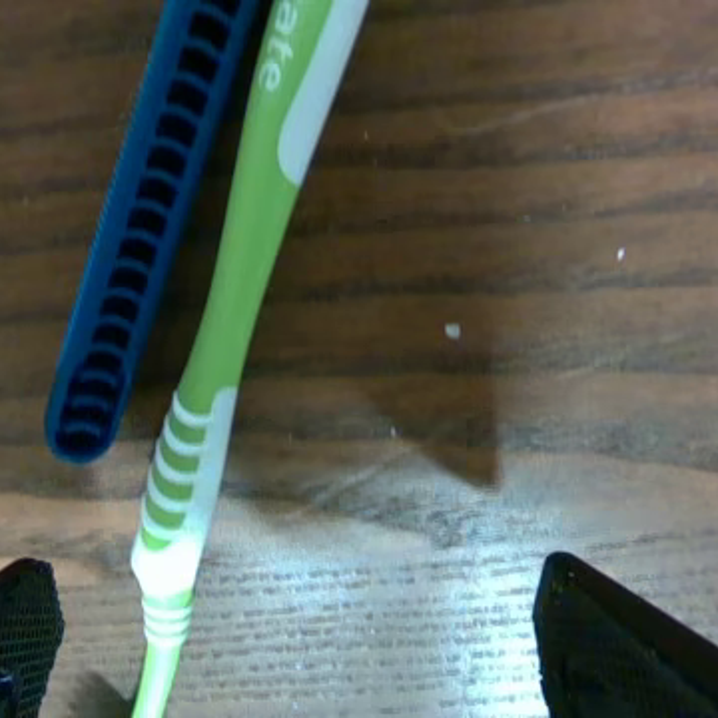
<question>Before grasping, in my camera's picture, do I need to go up or down to point straight at the green toothbrush?</question>
<answer>Up.</answer>
<question>How far in front of the tool tip does the green toothbrush sit along the approach axis, ignoring sideways offset?</question>
<answer>~2.3 cm.</answer>
<question>lateral offset of the green toothbrush from the end effector's fingertips.</question>
<answer>Right 0.5 cm.</answer>
